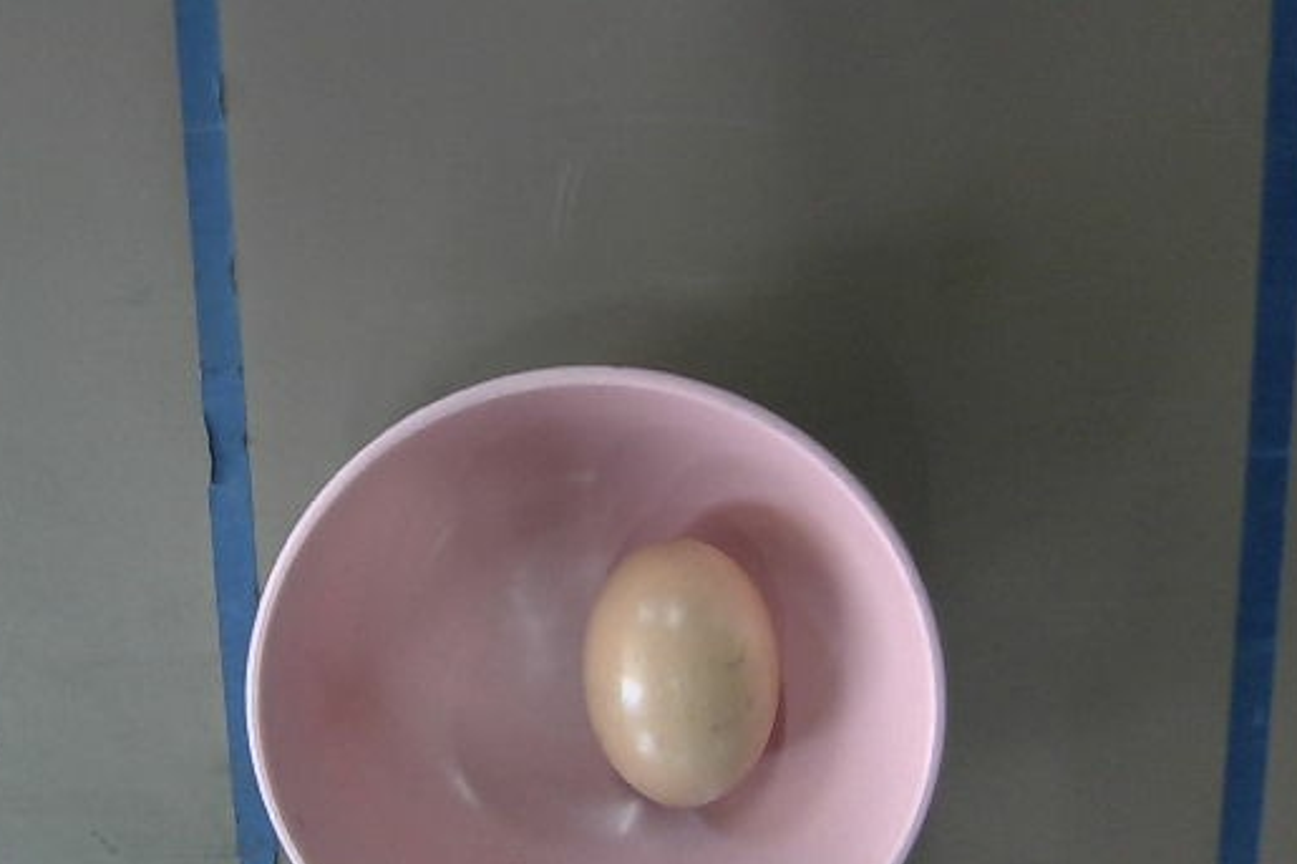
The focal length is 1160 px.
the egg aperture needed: 4.1 cm
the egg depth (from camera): 24.5 cm
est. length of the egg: 5.8 cm
